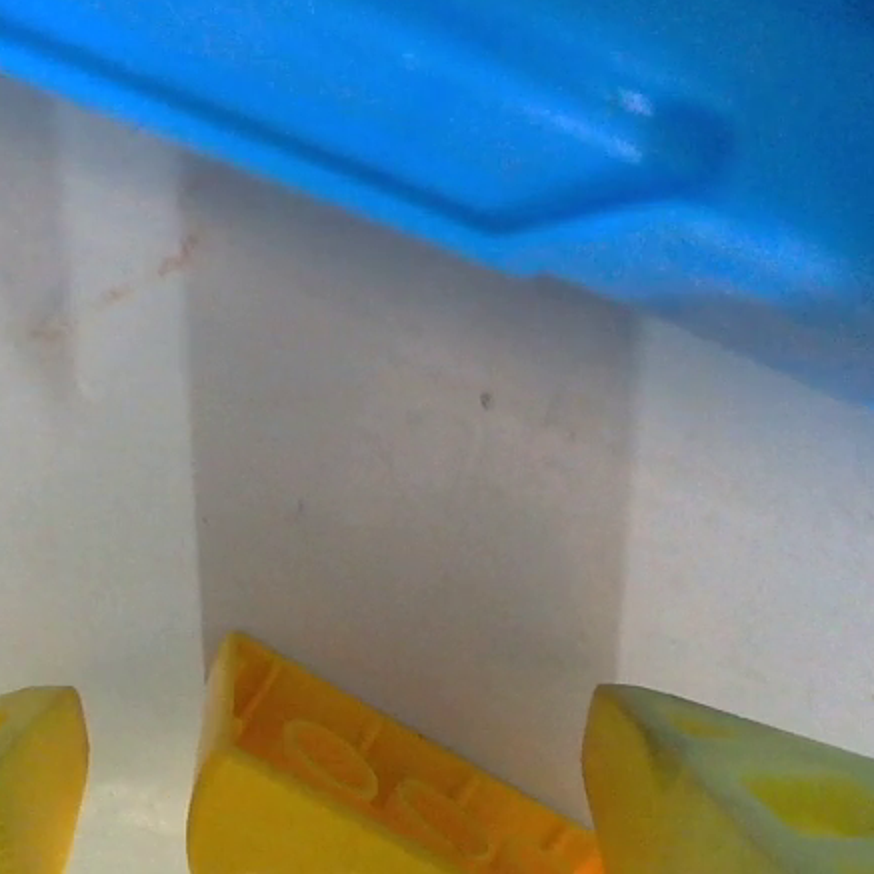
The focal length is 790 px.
distance, fingertips to the yellow lego at <333, 817>: 0.015 meters.
lateral move to align with the translucent blue plastic tray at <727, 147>: Right: 0.025 meters.
the translucent blue plastic tray vertical offset from gripper line, end-effector frame: Up: 0.067 meters.
